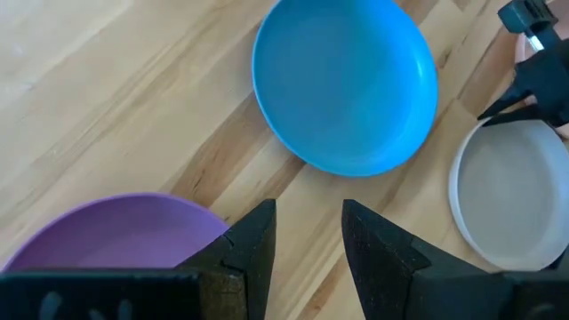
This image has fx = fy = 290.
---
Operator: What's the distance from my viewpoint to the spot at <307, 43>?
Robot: Close to 29.9 centimetres.
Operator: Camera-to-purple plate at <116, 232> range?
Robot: The purple plate at <116, 232> sits about 23.6 centimetres away.
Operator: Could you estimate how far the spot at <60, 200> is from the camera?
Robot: The spot at <60, 200> sits about 23.5 centimetres away.
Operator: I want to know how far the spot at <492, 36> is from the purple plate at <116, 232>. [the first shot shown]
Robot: Roughly 49.4 centimetres.
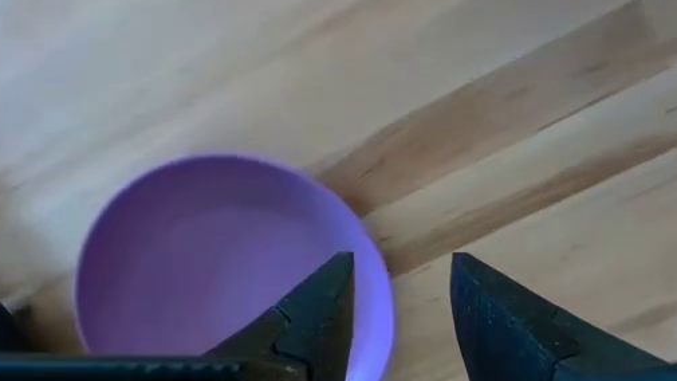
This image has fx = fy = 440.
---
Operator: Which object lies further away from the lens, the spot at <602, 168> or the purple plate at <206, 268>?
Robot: the purple plate at <206, 268>
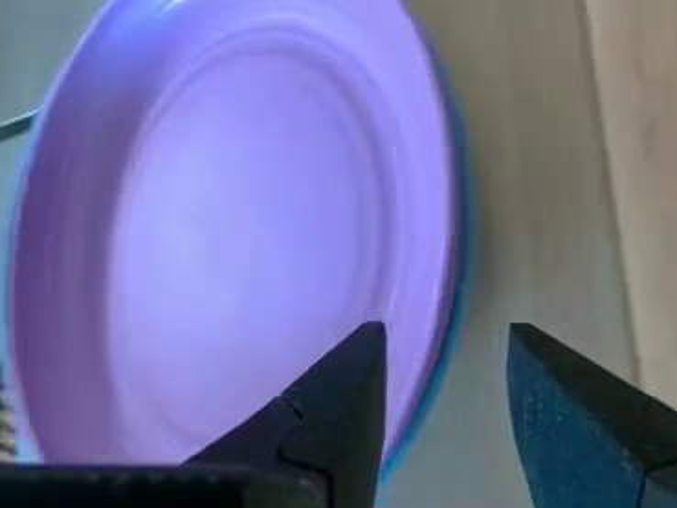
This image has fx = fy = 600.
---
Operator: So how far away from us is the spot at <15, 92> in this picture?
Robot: 240.6 centimetres or so.
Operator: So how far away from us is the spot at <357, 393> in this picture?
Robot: The spot at <357, 393> sits about 7.6 centimetres away.
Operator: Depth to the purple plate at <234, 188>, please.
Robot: That's 18.7 centimetres.
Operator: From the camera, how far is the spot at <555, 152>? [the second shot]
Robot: It's 25.0 centimetres away.
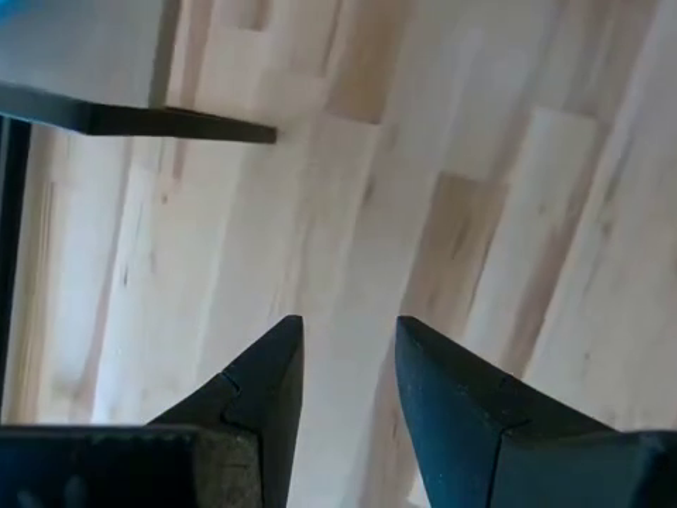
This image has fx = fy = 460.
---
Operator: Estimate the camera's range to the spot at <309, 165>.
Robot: I'd say 31.2 centimetres.
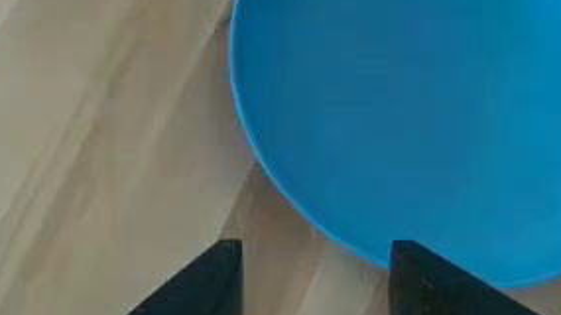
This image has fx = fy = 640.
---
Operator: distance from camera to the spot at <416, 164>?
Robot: The spot at <416, 164> sits about 28.8 centimetres away.
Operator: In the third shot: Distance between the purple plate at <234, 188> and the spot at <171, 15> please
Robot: Around 6.1 centimetres.
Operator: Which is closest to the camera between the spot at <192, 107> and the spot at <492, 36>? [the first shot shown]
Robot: Should be the spot at <192, 107>.
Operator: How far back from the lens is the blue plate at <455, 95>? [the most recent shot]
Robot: It's about 30.0 centimetres away.
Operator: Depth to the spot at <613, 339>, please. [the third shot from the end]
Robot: Its depth is about 27.2 centimetres.
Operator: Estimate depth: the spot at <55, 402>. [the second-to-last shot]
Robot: It's about 38.7 centimetres away.
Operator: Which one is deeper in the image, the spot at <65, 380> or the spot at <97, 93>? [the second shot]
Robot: The spot at <97, 93> lies farther out.
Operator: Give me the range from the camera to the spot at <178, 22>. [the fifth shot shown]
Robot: 30.3 centimetres or so.
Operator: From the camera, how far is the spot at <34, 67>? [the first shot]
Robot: Roughly 24.0 centimetres from the viewpoint.
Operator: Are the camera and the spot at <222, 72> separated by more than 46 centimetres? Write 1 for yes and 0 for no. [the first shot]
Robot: 0
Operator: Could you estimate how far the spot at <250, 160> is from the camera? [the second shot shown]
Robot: Maybe 24.8 centimetres.
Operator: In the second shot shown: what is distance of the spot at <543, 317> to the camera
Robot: Depth: 6.9 centimetres.
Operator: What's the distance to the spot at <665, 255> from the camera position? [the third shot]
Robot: Somewhere near 26.3 centimetres.
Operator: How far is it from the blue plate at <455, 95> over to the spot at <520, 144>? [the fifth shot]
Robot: roughly 3.7 centimetres
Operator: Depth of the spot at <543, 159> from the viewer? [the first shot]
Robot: 37.8 centimetres.
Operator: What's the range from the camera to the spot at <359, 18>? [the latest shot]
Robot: The camera is 30.6 centimetres from the spot at <359, 18>.
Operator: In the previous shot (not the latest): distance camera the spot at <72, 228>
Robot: 35.9 centimetres.
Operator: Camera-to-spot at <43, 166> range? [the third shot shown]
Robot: It's about 21.3 centimetres away.
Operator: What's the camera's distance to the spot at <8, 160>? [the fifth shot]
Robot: Roughly 27.8 centimetres.
